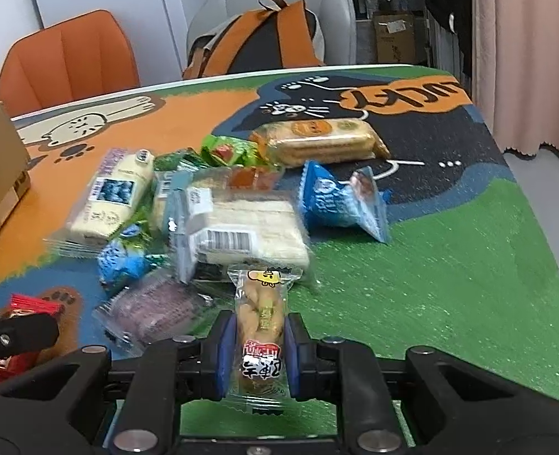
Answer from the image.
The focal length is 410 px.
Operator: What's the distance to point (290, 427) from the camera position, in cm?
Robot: 16 centimetres
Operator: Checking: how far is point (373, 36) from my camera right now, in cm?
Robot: 269 centimetres
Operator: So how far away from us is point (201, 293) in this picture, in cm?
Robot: 21 centimetres
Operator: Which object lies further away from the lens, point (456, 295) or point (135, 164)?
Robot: point (135, 164)
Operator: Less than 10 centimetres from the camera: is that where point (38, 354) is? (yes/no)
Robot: no
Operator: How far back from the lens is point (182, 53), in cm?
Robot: 119 centimetres
